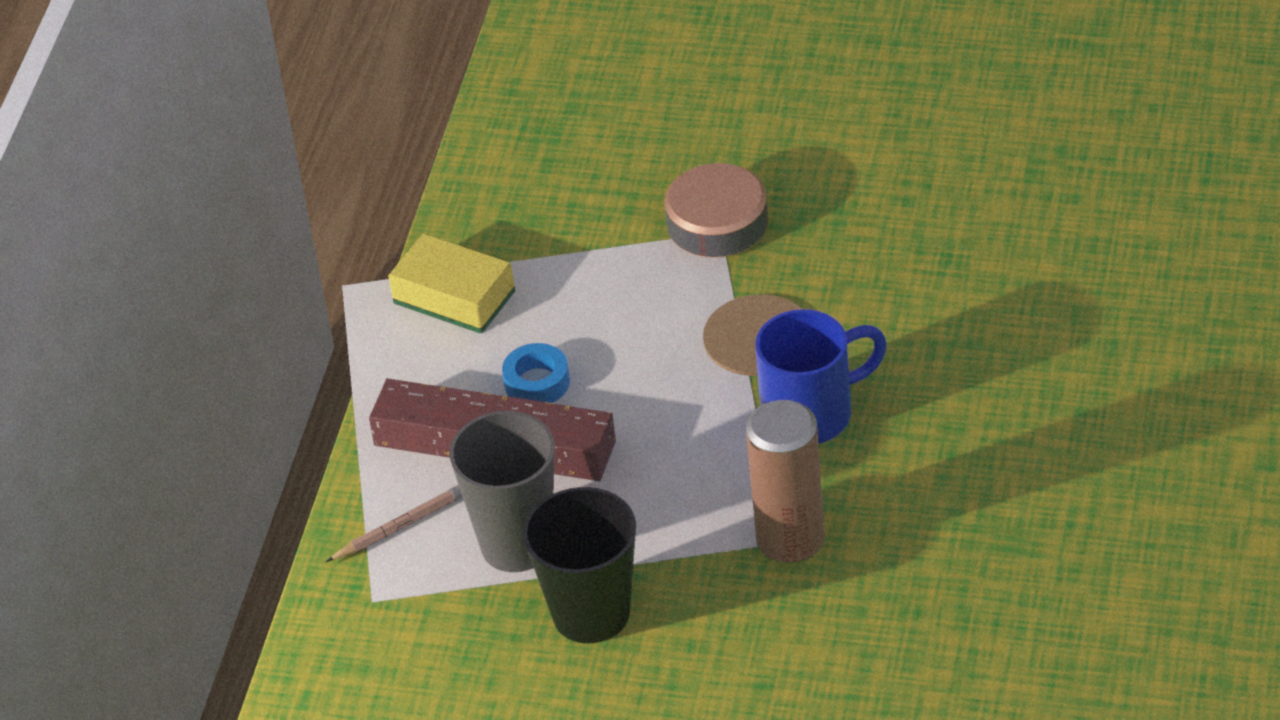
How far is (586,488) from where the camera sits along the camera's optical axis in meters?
2.93

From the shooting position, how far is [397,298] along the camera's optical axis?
320.9cm

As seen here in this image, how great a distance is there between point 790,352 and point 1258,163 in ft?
1.50

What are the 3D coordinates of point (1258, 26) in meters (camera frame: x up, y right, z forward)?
(0.289, 0.535, 3.370)

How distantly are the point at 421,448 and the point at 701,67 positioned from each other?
49.6 cm

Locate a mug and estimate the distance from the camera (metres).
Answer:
[813,365], 3.104 metres

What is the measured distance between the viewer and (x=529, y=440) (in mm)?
2980

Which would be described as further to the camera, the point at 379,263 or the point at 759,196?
the point at 379,263

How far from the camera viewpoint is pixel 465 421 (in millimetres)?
3071

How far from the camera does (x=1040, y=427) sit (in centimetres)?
306.5

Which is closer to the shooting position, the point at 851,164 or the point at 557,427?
the point at 557,427

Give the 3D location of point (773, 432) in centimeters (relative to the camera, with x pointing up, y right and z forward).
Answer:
(-5.4, 9.9, 290.1)

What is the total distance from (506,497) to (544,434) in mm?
64

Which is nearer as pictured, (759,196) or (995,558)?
(995,558)

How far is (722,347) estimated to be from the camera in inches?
123.91

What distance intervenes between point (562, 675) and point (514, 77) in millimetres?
678

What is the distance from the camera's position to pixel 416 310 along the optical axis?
320.7cm

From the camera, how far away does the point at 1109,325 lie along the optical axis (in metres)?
3.14
